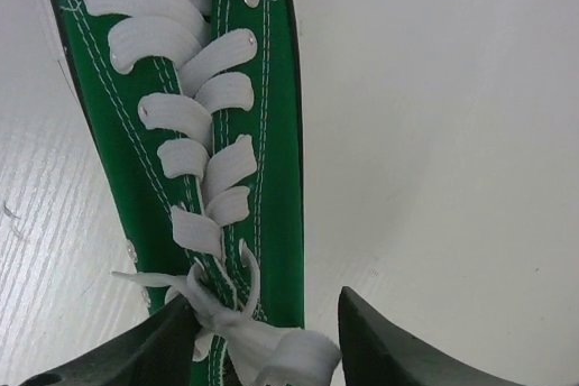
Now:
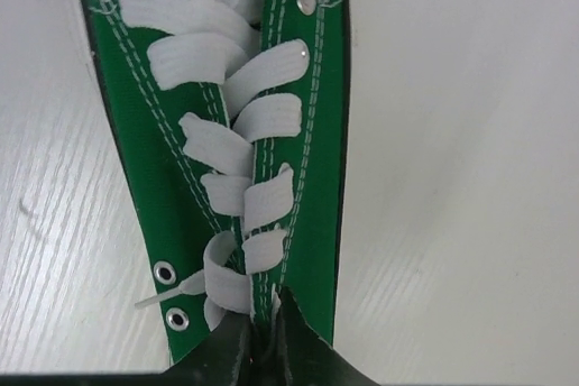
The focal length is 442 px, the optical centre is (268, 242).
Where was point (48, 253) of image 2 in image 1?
[29, 252]
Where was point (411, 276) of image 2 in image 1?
[368, 277]
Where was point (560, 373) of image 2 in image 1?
[509, 370]
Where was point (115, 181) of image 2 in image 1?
[93, 187]
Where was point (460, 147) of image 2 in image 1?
[410, 160]
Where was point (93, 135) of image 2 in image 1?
[74, 143]
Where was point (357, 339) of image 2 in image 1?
hidden
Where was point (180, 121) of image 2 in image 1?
moved
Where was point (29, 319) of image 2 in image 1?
[9, 315]
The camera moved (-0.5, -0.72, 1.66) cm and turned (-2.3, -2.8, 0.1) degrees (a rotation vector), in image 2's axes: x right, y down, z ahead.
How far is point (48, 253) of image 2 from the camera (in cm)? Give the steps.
In image 1: (29, 252)
Lens distortion: small
Corrected for the turn = (29, 252) rotated by (2.3, 2.8, -0.1) degrees = (56, 235)
Shift in y = 235 - 253 = -18 px
Pixels from centre = 235 - 242 = -7 px
Depth = (focal length * move down - pixels from centre * move ahead) / shift = (442 * (-0.72) - (-7) * 1.66) / (-18) = (-318.24 - (-11.62)) / (-18) = -306.62 / (-18) = 17.0 cm
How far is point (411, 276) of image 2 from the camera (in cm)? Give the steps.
In image 1: (368, 277)
Lens distortion: small
Corrected for the turn = (368, 277) rotated by (2.3, 2.8, -0.1) degrees = (391, 259)
Shift in x = 391 - 411 = -20 px
Pixels from centre = 391 - 268 = 123 px
Depth = (focal length * move right - pixels from centre * move ahead) / shift = (442 * (-0.5) - 123 * 1.66) / (-20) = (-221 - 204.18) / (-20) = -425.18 / (-20) = 21.3 cm
